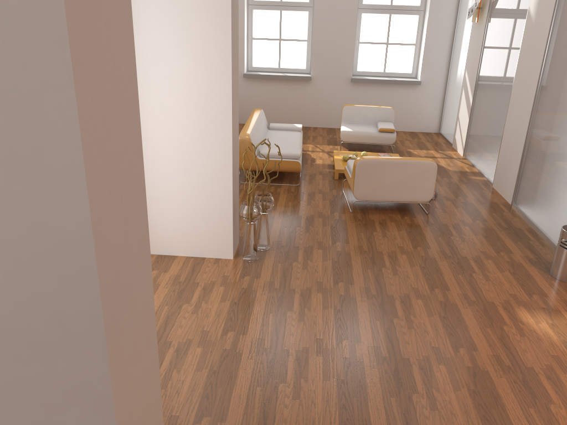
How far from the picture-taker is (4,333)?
173 cm

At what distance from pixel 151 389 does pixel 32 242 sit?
1.02m

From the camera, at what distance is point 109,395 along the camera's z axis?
1.80 m

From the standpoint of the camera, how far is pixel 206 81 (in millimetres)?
3919

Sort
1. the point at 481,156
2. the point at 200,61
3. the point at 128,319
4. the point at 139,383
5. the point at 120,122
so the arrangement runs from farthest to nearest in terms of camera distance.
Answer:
the point at 481,156 > the point at 200,61 > the point at 139,383 > the point at 128,319 > the point at 120,122

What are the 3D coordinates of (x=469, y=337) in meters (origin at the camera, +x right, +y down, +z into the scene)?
(1.33, 0.89, 3.50)

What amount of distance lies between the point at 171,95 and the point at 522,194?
13.8ft

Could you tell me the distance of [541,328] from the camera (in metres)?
3.63

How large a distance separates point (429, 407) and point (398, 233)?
2498 millimetres

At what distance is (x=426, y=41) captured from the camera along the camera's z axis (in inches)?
363

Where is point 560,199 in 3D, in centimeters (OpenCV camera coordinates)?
(277, -13, 492)

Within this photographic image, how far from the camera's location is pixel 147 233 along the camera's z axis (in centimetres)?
208

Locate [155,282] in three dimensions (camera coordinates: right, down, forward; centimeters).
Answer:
(-106, 58, 407)

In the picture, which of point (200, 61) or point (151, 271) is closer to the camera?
point (151, 271)

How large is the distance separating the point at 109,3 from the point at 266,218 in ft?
10.3

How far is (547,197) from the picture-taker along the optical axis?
5178 millimetres

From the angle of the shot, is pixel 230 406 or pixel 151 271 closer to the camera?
pixel 151 271

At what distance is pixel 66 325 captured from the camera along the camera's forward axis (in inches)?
66.8

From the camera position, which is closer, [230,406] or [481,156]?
[230,406]

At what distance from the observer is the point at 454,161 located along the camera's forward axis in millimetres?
7855

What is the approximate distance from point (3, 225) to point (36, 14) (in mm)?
669

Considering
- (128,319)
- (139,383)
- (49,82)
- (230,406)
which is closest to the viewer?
(49,82)

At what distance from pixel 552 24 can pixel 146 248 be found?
5.20m
